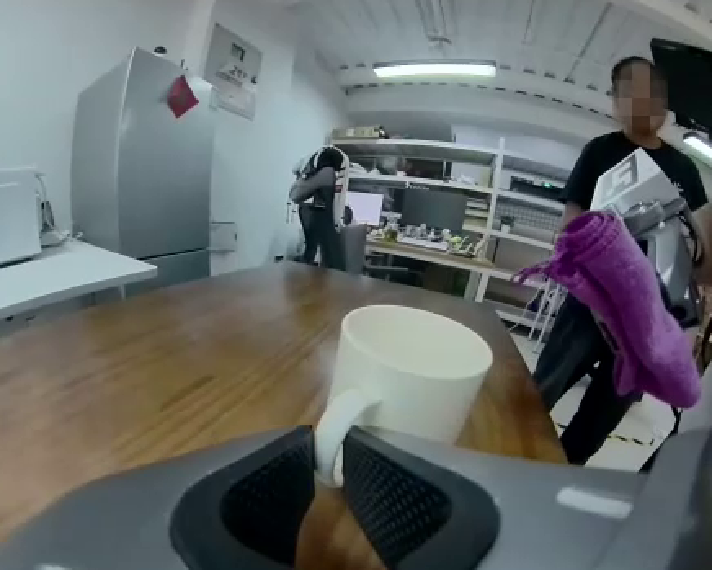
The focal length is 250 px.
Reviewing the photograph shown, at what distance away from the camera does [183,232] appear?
979mm

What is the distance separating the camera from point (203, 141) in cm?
95.5

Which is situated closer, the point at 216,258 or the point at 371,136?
the point at 216,258

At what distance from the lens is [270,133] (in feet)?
5.999

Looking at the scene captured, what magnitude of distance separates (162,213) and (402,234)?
1.931m

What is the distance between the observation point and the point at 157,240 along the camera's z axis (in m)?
0.842

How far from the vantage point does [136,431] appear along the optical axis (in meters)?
0.113

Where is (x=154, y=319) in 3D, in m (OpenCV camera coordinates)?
(-0.269, 0.042, 0.265)

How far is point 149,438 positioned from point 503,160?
135.16 inches

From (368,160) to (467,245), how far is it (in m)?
1.931

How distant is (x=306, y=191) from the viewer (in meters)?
1.282

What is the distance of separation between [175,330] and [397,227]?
2.117 metres

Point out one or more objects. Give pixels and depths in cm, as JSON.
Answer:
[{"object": "handle", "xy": [335, 438], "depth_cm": 9.1}]

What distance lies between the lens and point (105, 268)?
362 millimetres

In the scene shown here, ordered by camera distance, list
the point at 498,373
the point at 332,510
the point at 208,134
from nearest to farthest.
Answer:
the point at 332,510
the point at 498,373
the point at 208,134

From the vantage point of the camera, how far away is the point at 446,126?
10.612ft

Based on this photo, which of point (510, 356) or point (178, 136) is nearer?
point (510, 356)

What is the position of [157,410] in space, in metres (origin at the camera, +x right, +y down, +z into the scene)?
(-0.148, 0.094, 0.136)
